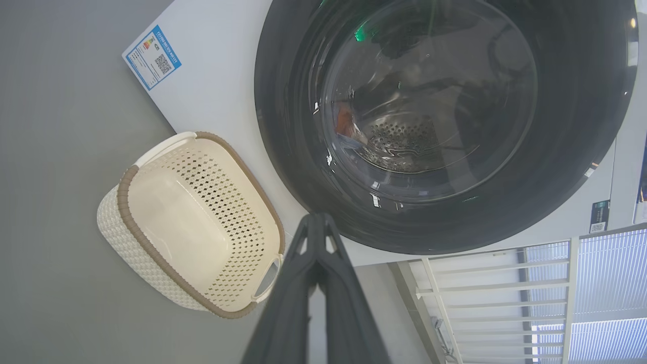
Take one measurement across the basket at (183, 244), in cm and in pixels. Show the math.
Real size: about 23.1 cm
Edge pixels: (144, 279), (256, 181)
Size in the image = sqrt((256 - 144)^2 + (279 - 181)^2) = 149 px
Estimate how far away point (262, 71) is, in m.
0.351
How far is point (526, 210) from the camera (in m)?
0.344
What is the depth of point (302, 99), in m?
0.372
